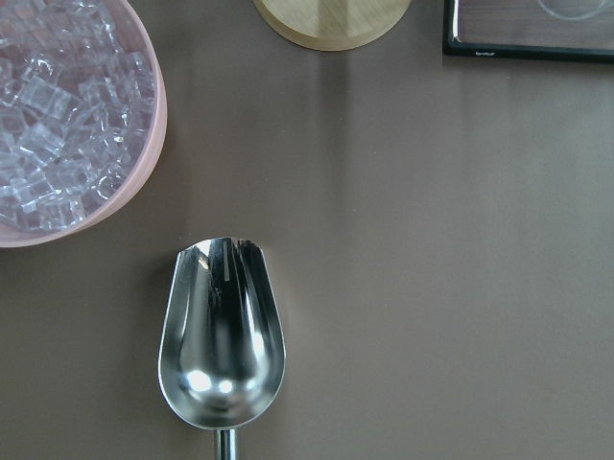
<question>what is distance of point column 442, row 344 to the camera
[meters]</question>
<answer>0.37 meters</answer>
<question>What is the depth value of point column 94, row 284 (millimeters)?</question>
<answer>380 millimeters</answer>
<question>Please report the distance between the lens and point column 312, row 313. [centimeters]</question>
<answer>38 centimeters</answer>
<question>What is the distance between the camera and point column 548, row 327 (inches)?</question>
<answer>15 inches</answer>
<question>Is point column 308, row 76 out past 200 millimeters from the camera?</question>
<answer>yes</answer>
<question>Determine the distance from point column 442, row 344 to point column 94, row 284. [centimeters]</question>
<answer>30 centimeters</answer>
